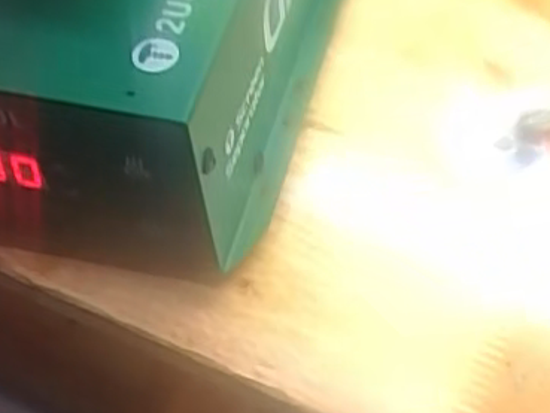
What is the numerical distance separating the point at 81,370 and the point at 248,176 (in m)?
0.656

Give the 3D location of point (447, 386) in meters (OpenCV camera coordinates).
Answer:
(0.059, 0.062, 0.292)

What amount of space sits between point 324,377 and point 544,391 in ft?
0.248

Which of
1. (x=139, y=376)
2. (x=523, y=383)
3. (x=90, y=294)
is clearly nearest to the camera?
(x=523, y=383)

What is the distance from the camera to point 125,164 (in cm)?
27.0

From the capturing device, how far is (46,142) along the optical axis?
0.890ft

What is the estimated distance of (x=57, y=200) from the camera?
0.978 feet

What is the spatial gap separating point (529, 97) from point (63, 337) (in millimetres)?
694

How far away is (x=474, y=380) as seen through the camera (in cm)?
29.2

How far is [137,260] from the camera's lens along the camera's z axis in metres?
0.316

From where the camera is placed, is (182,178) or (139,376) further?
(139,376)

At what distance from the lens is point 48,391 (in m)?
0.948

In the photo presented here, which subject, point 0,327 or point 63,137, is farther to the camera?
point 0,327

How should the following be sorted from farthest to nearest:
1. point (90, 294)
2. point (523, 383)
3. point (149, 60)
point (90, 294) → point (523, 383) → point (149, 60)

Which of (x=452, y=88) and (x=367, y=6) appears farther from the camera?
(x=367, y=6)

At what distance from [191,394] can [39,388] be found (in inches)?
7.44

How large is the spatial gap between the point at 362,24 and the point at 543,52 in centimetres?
8.7

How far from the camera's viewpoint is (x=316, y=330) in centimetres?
30.8

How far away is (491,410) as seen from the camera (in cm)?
28.5

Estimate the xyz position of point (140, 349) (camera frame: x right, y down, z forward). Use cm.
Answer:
(-13.3, 14.3, 87.8)

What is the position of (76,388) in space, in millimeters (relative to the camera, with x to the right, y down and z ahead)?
(-208, 193, 934)

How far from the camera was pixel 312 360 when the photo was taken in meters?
0.301

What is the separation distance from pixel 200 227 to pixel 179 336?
44mm
